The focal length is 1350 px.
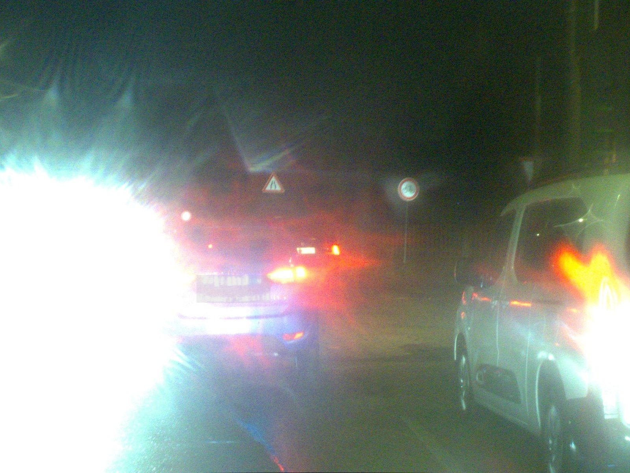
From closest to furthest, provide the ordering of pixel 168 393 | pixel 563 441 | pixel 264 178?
1. pixel 563 441
2. pixel 168 393
3. pixel 264 178

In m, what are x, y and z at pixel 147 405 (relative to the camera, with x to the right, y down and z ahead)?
(-1.57, 1.58, 12.69)

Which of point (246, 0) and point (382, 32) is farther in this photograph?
point (246, 0)

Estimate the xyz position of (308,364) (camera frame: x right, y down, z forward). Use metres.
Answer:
(-0.06, 1.17, 12.47)

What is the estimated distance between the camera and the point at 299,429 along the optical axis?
12.4 meters

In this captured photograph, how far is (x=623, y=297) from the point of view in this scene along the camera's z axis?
6.32 metres

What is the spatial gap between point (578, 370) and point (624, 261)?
1.84 ft

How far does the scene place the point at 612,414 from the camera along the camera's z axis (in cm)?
629

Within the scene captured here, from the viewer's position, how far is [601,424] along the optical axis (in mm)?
6416

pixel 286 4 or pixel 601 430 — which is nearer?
pixel 601 430

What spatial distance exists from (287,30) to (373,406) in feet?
83.5

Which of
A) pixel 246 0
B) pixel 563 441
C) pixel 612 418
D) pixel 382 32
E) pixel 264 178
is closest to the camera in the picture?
pixel 612 418

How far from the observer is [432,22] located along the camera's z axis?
1407 inches

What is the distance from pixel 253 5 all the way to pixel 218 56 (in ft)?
9.37

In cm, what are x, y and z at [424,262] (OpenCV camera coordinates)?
(294, 69, 3622)

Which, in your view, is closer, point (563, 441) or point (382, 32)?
point (563, 441)

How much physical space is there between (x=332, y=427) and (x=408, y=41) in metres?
28.9

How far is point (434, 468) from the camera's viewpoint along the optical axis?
9432 millimetres

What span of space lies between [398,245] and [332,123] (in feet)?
25.9

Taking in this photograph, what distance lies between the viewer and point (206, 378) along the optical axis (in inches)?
488

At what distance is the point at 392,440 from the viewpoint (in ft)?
35.4

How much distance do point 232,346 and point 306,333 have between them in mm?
692

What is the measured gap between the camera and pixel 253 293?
12.5 meters
